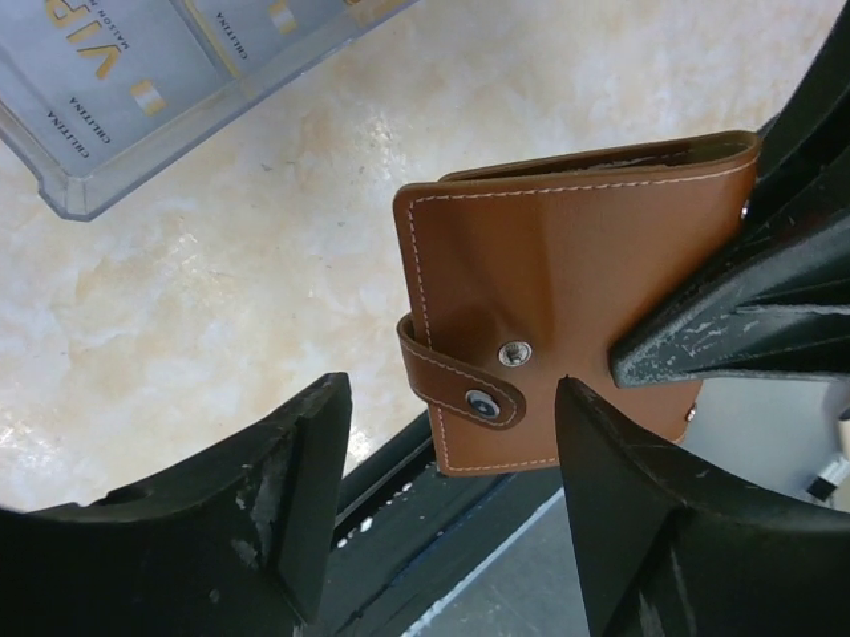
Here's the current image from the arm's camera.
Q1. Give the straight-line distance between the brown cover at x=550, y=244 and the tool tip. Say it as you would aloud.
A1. Five centimetres

